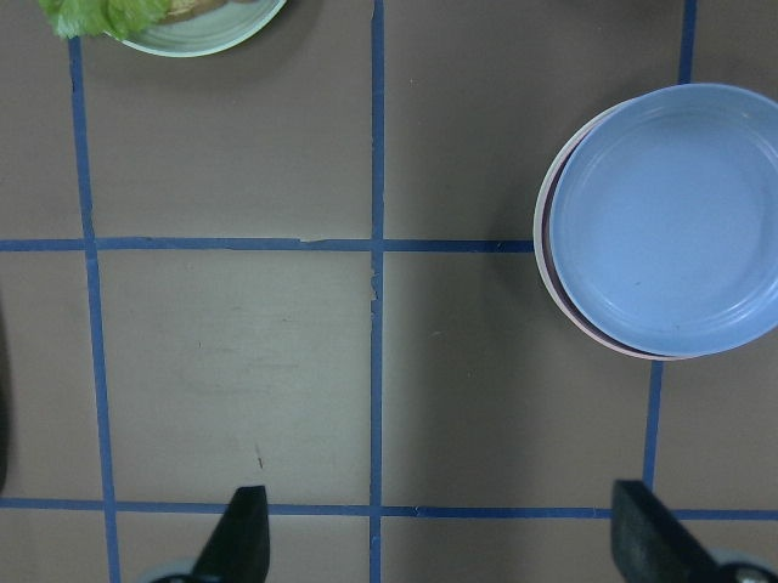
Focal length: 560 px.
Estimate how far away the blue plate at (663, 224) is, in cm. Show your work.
True size ~ 20.4 cm
Edge pixels: (663, 89), (663, 354)
Apparent size = 354 - 89 = 265 px
Distance = focal length * true size / apparent size = 560 * 20.4 / 265 = 43.1 cm
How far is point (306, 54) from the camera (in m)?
0.448
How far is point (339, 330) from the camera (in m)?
0.483
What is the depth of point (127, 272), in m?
0.479
